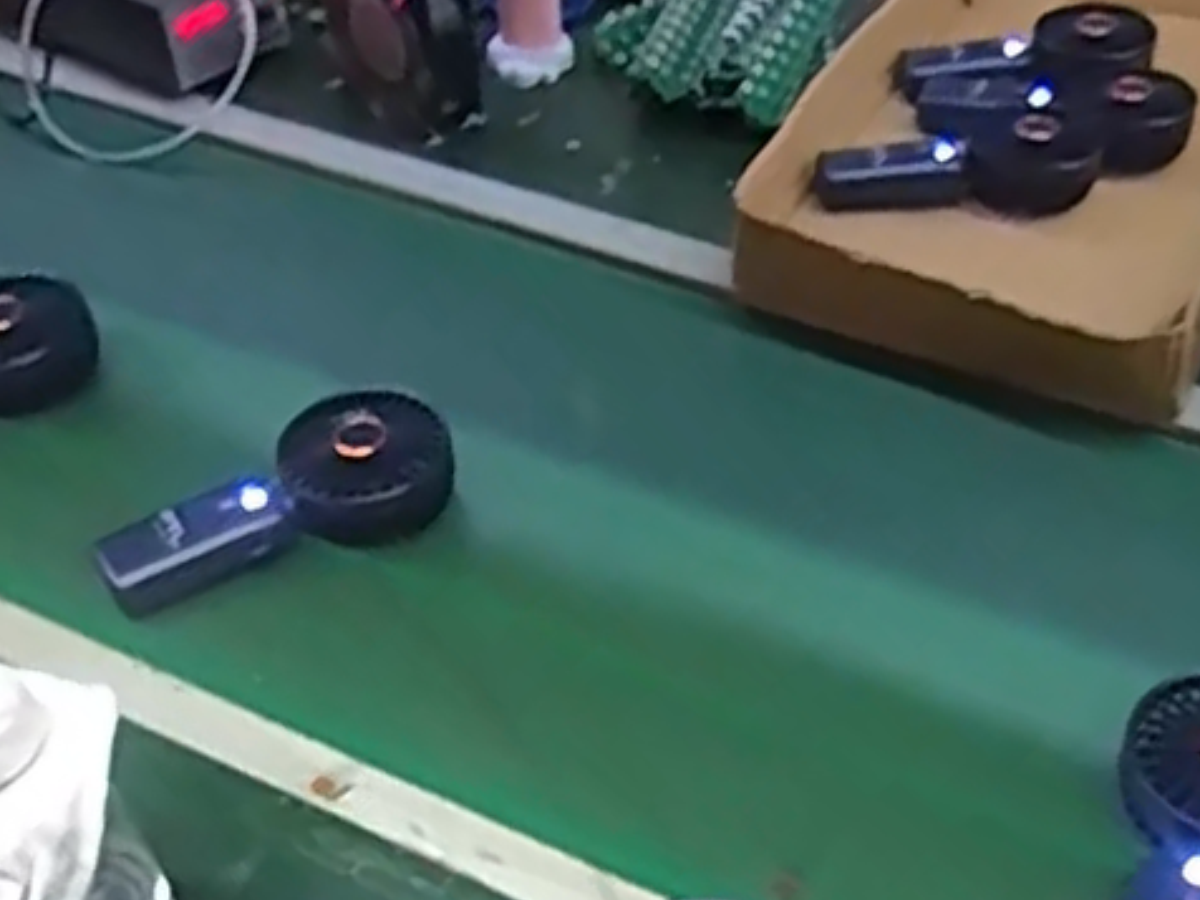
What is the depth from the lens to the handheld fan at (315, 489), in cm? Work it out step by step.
Opposite edges: (95, 550), (453, 444)
Actual span parallel to the image plane ≈ 18.9 cm
Span in the image = √((453 − 95)² + (550 − 444)²) = 373 px
Focal length ≈ 1430 px
Distance from the camera = focal length × actual span / span in the image = 1430 × 18.9 / 373 = 72.5 cm
